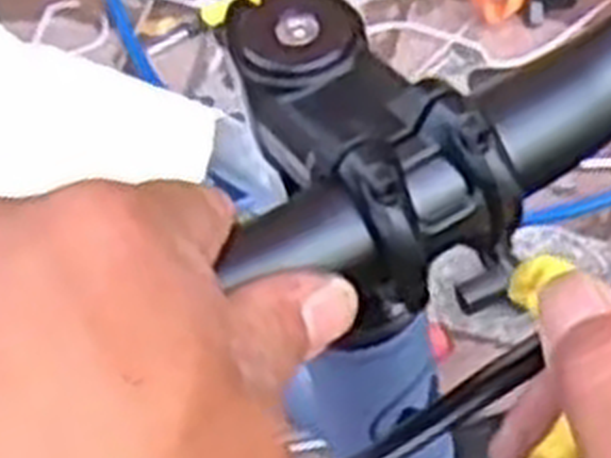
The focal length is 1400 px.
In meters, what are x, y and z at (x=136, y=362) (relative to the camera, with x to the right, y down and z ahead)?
(-0.030, 0.024, 0.261)

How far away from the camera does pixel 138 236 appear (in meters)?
0.272

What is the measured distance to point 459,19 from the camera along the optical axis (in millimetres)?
1131

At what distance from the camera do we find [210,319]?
0.280m

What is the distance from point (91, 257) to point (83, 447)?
3.6 cm

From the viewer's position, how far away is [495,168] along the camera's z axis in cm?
34.6

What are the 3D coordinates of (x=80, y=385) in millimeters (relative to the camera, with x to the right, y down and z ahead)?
(-39, 27, 253)

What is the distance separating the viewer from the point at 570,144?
35.6 cm

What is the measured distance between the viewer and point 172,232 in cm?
28.2

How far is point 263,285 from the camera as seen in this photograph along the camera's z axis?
12.71 inches

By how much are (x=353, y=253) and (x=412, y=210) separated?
0.018 metres

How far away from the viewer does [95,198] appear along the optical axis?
27.6cm

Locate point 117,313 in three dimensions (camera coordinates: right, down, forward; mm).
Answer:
(-34, 15, 262)

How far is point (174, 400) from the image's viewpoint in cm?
26.2
